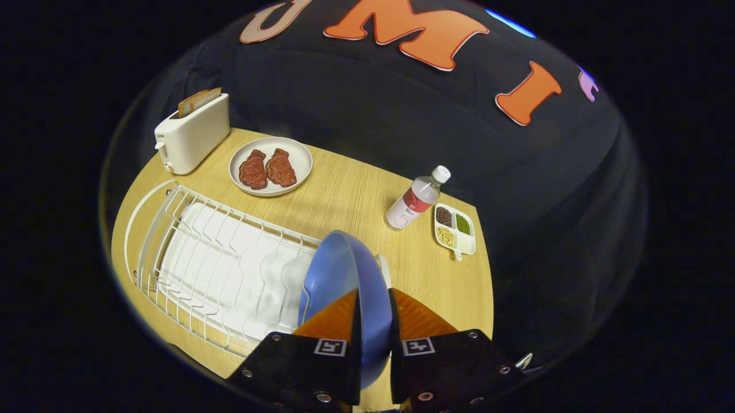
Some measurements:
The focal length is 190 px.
Operator: Say the depth of the spot at pixel <420, 83>. Answer in inches.
Robot: 13.6
Operator: Locate the dish rack and estimate the distance from the camera (inches). If something is missing from the image, reply "n/a".
Robot: <218, 264>, 8.6in
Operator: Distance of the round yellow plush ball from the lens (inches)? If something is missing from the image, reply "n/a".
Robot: n/a
Operator: How far is the spot at pixel <486, 206> from where the picture was taken (inches)?
Robot: 26.4
Operator: Locate the wooden table with one point. If something is missing from the image, reply "n/a".
Robot: <356, 195>
Operator: Give a pixel on a bottle, and its distance along the optical axis in inches. If something is missing from the image, reply "n/a".
Robot: <416, 198>, 12.4in
